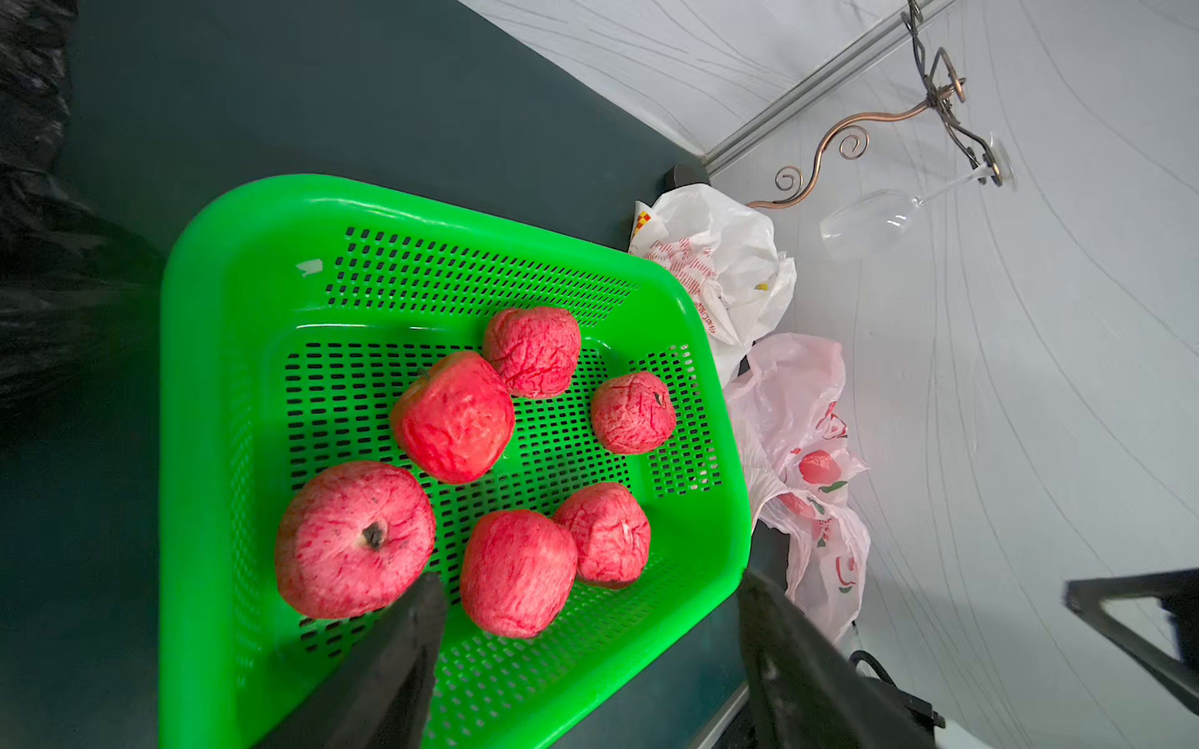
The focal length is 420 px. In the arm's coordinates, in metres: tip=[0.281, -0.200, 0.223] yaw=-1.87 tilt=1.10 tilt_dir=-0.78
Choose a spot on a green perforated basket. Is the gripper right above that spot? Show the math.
Green perforated basket: pixel (196, 387)
Spot straight below the gripper: (381, 589)
Error right in the image ≈ -0.084 m
Error up in the image ≈ 0.062 m
Image right, in the arm's axes = (cos(yaw), sin(yaw)) = (cos(-1.87), sin(-1.87)) = (-0.295, -0.956)
Image up, in the arm's axes = (-sin(yaw), cos(yaw)) = (0.956, -0.295)
Move = error right * image right + error up * image up = -0.084 * (-0.295, -0.956) + 0.062 * (0.956, -0.295) = (0.084, 0.062) m
New position = tip + move = (0.281, -0.200) + (0.084, 0.062) = (0.365, -0.138) m
Distance to move = sqrt(0.084^2 + 0.062^2) = 0.104 m
Lined up (within 0.02 m)? 0.104 >= 0.02, so no
